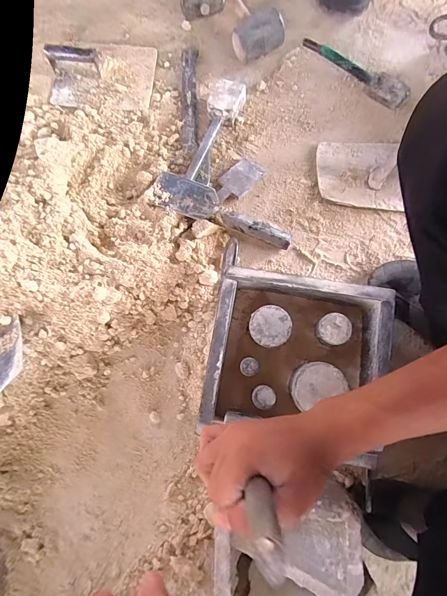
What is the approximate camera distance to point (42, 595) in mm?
511

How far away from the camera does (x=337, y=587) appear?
423mm

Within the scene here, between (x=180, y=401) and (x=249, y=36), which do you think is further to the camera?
(x=249, y=36)

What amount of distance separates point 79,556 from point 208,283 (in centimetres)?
48.6

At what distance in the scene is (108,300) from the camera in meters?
0.546

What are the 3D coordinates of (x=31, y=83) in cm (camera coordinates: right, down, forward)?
(-39.3, -43.9, 66.8)

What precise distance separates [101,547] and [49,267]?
1.506ft

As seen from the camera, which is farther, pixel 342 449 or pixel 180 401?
pixel 180 401

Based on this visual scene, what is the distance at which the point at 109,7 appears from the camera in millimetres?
711

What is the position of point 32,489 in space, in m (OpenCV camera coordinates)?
(-0.312, 0.313, 0.535)

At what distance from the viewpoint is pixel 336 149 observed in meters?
0.631

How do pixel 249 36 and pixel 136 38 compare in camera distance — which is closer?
pixel 249 36

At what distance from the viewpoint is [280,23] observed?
63.1 cm

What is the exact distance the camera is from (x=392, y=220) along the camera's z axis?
2.006 ft

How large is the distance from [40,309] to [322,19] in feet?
2.600

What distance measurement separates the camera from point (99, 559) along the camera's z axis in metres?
0.520

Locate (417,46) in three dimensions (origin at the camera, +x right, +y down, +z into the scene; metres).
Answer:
(0.392, -0.511, 0.663)

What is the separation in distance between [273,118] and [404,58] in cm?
29.7

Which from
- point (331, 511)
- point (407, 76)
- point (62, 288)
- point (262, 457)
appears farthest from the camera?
point (407, 76)

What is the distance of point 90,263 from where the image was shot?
54.2 centimetres

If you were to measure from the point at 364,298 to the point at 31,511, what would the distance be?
0.621 meters

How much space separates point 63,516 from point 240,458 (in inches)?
18.03

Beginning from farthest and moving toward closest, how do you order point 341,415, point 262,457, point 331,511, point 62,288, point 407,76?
point 407,76 → point 62,288 → point 331,511 → point 341,415 → point 262,457
